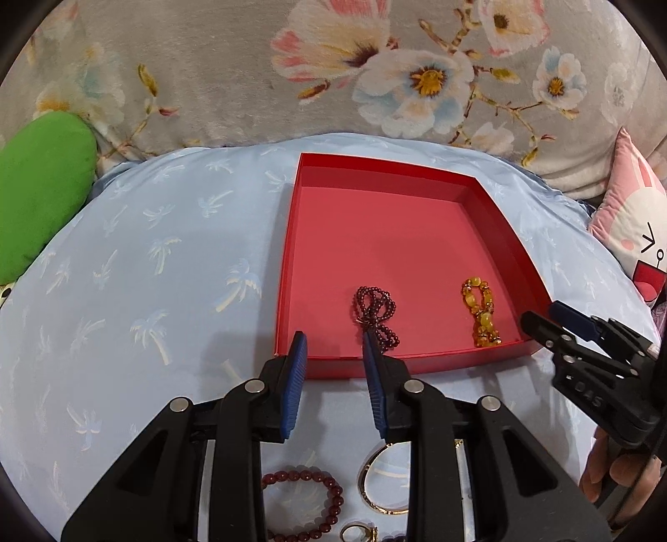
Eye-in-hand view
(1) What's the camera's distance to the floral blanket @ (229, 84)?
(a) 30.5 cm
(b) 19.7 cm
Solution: a
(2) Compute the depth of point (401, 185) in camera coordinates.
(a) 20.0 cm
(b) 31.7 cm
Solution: b
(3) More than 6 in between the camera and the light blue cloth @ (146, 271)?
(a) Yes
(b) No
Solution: a
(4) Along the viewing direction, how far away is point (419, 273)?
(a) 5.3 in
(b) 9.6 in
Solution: b
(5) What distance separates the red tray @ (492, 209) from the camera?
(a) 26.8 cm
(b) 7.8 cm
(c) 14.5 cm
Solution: a
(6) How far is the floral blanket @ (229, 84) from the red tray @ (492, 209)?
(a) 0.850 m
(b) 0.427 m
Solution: b
